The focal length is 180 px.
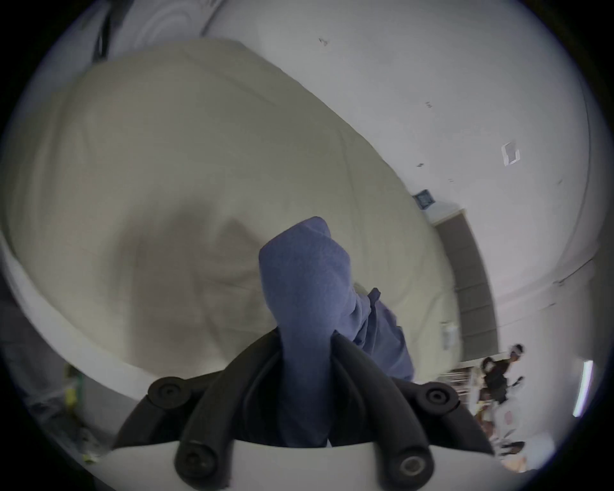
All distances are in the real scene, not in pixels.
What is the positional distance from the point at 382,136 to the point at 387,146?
79 mm

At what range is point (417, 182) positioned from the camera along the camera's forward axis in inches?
44.24

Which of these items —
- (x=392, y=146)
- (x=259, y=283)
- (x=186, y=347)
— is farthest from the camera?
(x=392, y=146)

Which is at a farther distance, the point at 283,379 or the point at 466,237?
the point at 466,237

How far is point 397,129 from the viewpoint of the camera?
857mm

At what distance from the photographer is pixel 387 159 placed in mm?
1041

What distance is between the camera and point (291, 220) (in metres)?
0.288

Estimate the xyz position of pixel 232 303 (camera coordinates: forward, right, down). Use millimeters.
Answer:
(188, -84, 65)

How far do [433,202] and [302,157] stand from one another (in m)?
1.348

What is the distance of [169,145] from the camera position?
7.37 inches

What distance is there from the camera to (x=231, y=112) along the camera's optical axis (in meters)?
0.287

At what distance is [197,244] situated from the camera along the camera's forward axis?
0.184m

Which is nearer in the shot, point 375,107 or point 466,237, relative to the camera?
point 375,107

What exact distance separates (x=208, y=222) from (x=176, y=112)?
0.759ft

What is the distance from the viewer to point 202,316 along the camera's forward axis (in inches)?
6.38

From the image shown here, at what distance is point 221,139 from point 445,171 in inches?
55.14

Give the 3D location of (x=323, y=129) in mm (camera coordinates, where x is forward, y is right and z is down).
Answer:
(542, 54, -402)

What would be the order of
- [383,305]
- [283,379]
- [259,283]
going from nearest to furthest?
[283,379] < [259,283] < [383,305]

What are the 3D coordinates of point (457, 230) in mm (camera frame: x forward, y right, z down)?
(1139, 1208, -130)

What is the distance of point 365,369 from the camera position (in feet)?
0.195

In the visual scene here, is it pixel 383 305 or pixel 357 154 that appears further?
pixel 357 154

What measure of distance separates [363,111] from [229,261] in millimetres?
1077

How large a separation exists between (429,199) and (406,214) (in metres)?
0.681
